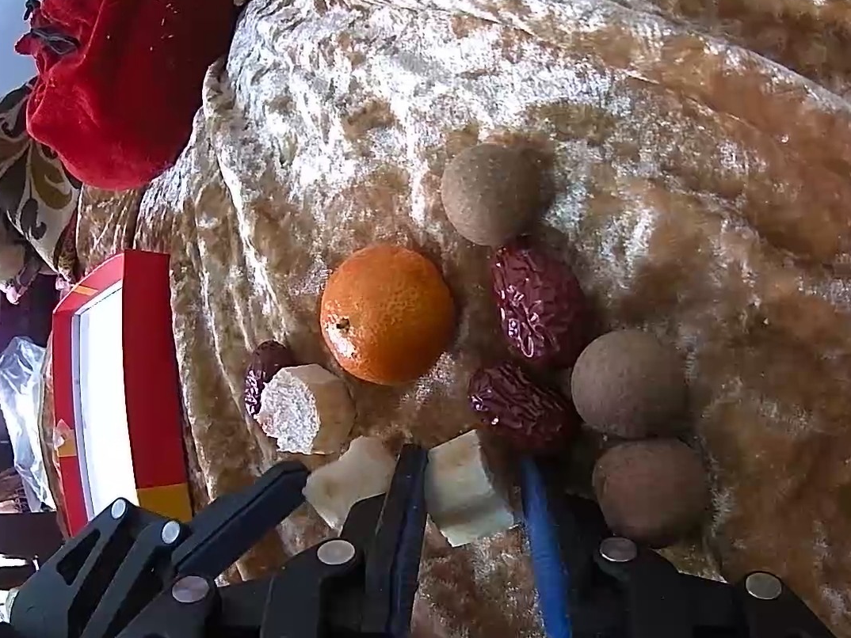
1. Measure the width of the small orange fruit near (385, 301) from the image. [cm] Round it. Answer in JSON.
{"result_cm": 3}
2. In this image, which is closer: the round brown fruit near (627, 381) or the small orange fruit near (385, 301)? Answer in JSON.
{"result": "round brown fruit"}
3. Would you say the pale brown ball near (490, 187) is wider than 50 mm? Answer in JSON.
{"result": false}
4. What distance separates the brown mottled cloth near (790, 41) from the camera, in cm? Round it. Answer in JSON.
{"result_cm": 7}
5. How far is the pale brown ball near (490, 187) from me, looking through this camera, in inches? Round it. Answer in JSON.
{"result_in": 4}
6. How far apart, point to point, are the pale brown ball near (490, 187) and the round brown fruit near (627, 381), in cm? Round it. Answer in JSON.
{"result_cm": 5}
